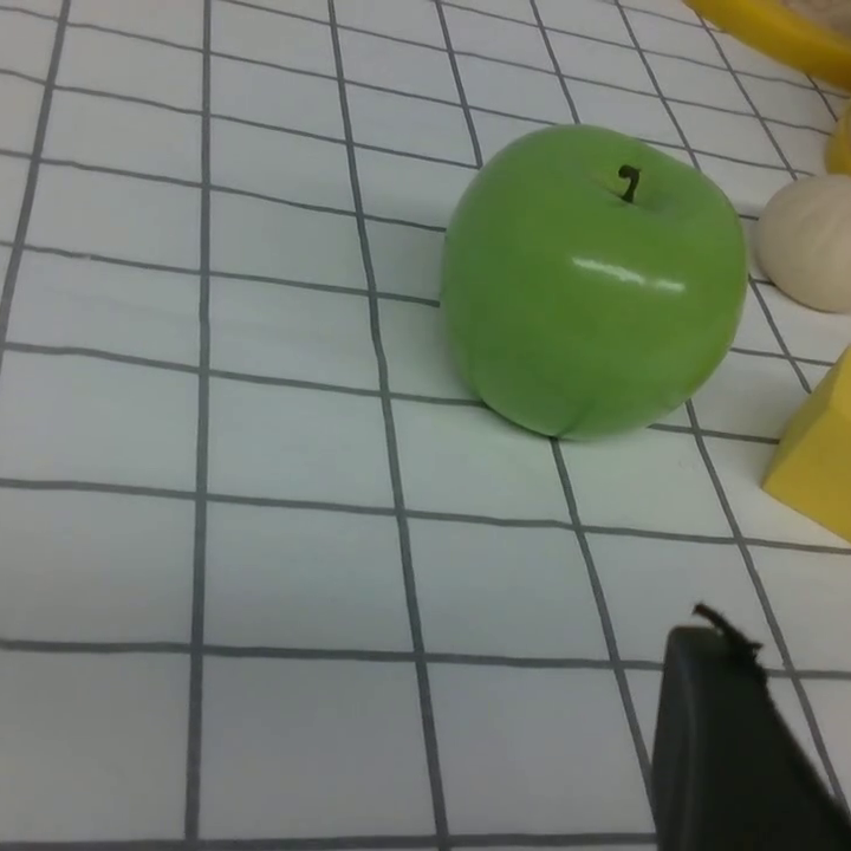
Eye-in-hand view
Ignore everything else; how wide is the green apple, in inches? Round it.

around 3 in

